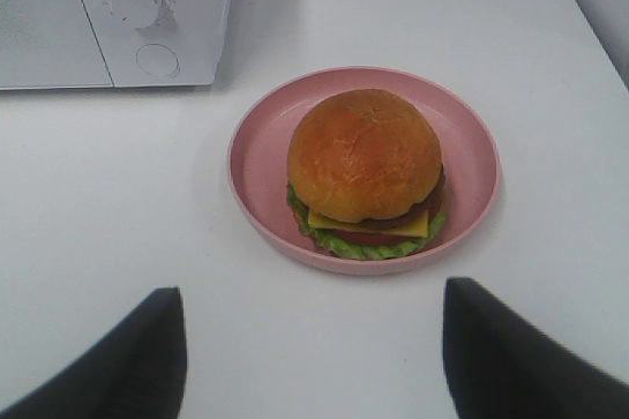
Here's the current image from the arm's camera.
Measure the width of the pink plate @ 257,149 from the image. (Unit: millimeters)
approximately 204 mm
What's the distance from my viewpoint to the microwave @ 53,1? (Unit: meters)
approximately 0.461 m
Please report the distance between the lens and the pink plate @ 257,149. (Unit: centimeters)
approximately 47.7 cm
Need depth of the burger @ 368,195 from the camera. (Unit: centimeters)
approximately 35.2 cm
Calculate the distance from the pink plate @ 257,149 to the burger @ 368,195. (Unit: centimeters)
approximately 15.1 cm
